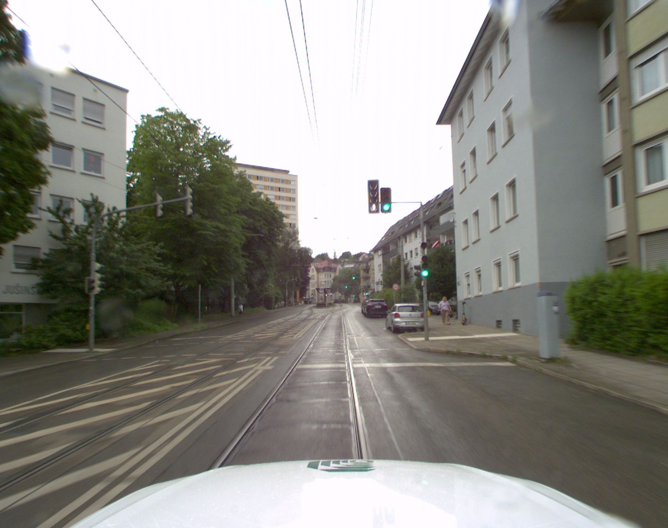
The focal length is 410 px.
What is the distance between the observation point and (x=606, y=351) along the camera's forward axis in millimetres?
10600

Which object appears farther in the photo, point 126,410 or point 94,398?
point 94,398

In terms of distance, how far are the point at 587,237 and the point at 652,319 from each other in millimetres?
6711

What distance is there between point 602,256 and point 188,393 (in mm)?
14770

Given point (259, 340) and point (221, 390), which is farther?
point (259, 340)

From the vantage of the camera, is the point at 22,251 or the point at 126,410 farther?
the point at 22,251

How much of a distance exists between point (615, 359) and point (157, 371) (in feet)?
37.7

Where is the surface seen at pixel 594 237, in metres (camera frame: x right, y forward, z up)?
(9.53, 15.00, 0.92)

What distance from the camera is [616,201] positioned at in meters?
15.0

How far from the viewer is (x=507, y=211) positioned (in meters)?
17.8

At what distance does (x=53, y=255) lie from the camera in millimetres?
20590

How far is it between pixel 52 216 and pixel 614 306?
75.8 ft

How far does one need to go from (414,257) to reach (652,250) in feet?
171

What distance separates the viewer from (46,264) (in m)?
20.2

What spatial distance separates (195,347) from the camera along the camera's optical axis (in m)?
17.5

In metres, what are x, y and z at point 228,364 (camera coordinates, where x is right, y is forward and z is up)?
(-3.14, 11.79, -2.96)

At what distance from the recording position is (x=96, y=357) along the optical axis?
1541 centimetres

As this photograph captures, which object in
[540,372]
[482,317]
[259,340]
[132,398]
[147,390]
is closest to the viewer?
[132,398]

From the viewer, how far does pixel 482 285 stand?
20.6m

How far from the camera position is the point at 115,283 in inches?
883

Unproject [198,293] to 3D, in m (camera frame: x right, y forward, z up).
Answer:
(-11.63, 34.84, -2.60)

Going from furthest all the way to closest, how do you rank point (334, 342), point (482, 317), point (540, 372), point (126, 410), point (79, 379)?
point (482, 317), point (334, 342), point (79, 379), point (540, 372), point (126, 410)

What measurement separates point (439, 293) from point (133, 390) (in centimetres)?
4019
